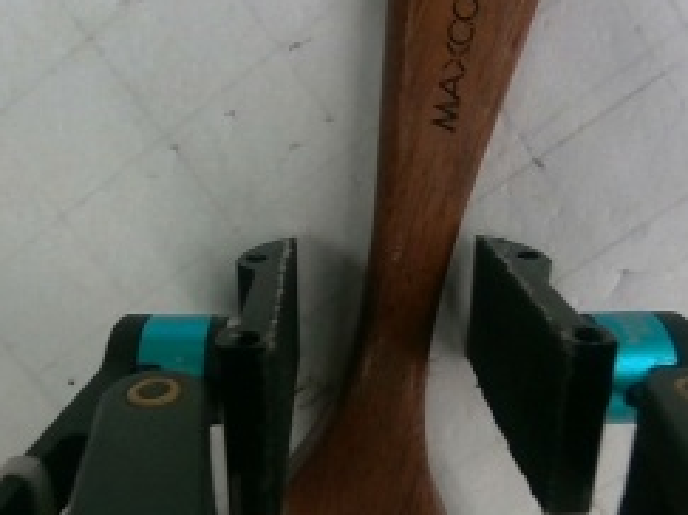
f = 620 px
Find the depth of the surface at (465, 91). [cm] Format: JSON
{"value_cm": 8.3}
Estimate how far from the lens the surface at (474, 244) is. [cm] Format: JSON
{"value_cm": 10.1}
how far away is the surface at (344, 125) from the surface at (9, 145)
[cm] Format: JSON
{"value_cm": 5.6}
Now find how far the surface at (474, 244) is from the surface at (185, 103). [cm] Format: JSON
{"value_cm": 5.2}
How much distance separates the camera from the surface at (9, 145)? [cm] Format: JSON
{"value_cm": 10.1}
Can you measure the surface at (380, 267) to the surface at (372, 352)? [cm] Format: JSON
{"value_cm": 1.2}
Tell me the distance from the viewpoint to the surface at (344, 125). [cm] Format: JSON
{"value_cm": 10.0}
